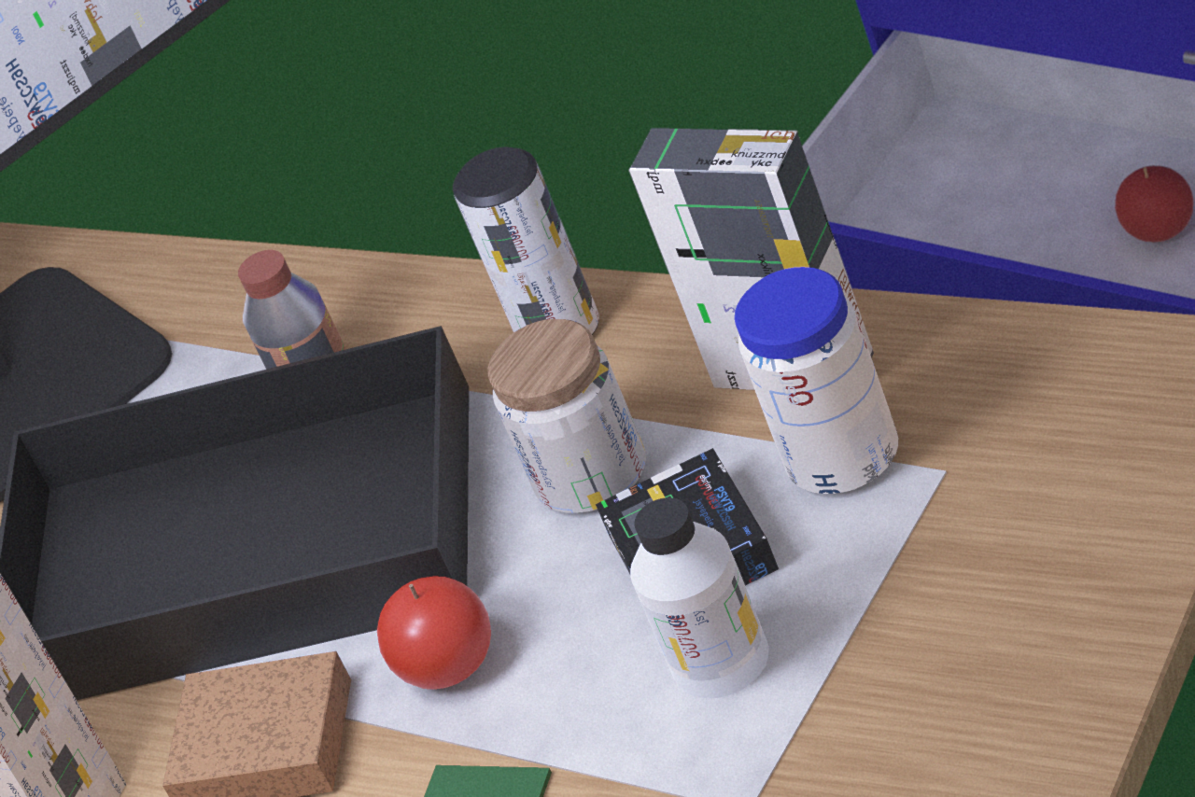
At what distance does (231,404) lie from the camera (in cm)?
223.0

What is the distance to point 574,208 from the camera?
3.612 metres

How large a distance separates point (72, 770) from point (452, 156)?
178.1 centimetres

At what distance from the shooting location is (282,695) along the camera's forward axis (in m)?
2.041

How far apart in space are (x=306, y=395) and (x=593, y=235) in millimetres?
1367

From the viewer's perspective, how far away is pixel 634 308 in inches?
88.06

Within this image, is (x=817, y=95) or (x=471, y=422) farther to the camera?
(x=817, y=95)

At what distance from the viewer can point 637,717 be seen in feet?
6.508

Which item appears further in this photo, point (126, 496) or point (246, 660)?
point (126, 496)

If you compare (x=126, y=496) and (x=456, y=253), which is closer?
(x=126, y=496)

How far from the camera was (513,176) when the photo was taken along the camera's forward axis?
84.48 inches

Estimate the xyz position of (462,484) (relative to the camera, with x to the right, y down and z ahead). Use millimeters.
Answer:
(-80, 51, 2149)

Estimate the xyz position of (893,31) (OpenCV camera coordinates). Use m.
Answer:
(0.270, -0.335, 3.283)

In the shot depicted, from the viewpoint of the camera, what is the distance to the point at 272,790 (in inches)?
79.32

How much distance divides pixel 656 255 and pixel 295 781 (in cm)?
156.9

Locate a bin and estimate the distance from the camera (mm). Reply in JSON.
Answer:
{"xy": [239, 512], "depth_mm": 2204}

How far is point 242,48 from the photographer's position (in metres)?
3.997

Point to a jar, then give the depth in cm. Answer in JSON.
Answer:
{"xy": [815, 380], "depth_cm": 199.5}

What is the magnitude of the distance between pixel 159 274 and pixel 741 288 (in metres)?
0.498
